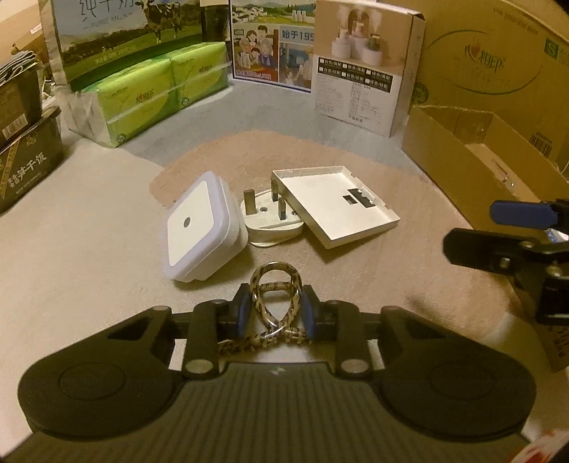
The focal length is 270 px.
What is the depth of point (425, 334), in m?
0.074
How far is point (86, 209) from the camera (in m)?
0.235
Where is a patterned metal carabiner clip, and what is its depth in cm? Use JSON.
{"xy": [276, 296], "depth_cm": 17.2}
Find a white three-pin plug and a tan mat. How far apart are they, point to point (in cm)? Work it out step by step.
White three-pin plug: at (270, 221), depth ≈ 19.9 cm
Tan mat: at (356, 278), depth ≈ 18.8 cm
Difference across the image ≈ 7.6 cm
Depth difference = 19.9 − 18.8 = 1.1 cm
Distance = √(difference across the image² + depth difference²) = √(7.6² + 1.1²) = 7.7 cm
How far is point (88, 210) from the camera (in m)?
0.234
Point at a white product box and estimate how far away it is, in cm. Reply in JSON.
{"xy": [363, 68], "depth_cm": 28.7}
